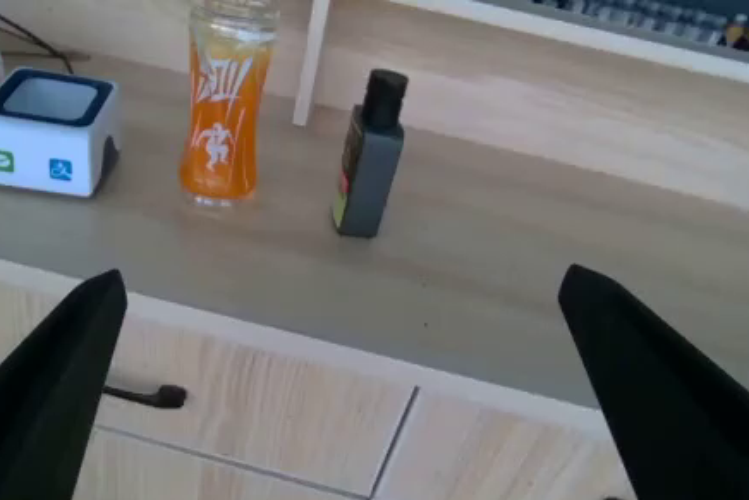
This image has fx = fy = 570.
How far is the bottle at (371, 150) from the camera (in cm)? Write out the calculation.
Real size ≈ 13.6 cm
Edges: (350, 237), (392, 71)
Size in the image = √((392 − 350)² + (237 − 71)²) = 171 px
Depth = focal length × real size ÷ size in the image = 570 × 13.6 ÷ 171 = 45.3 cm
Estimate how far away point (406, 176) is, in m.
0.630
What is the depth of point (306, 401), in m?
0.418
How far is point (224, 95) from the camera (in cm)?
42.7
